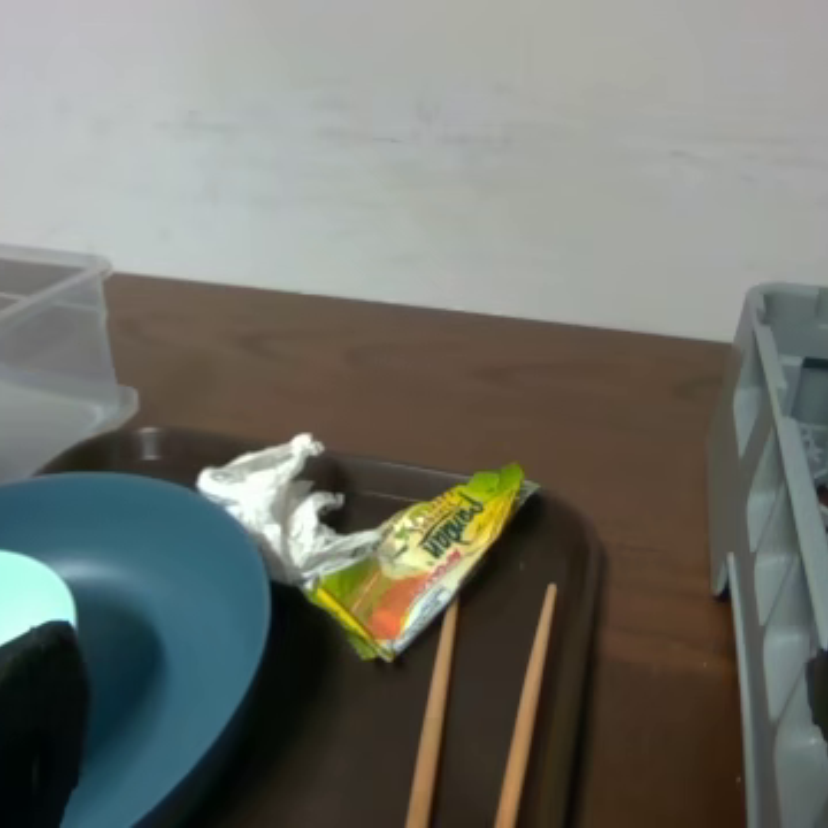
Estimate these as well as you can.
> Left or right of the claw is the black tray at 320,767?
left
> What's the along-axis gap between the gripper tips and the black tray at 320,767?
11.5cm
